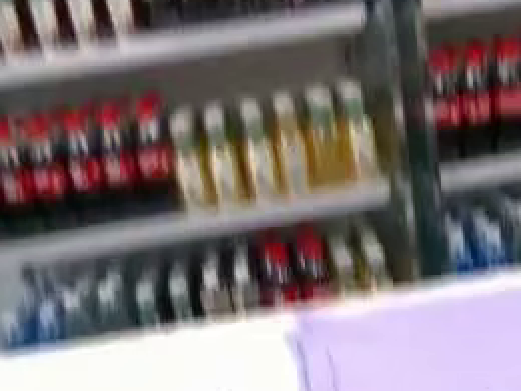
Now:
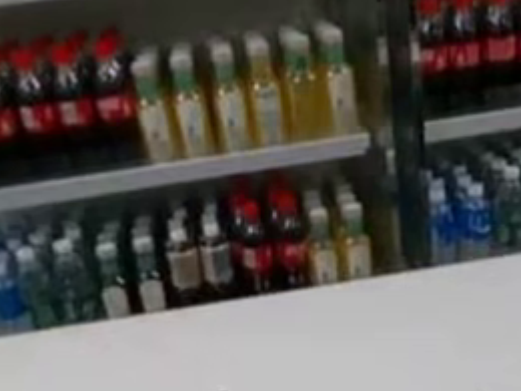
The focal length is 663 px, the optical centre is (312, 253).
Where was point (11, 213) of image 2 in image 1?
[59, 263]
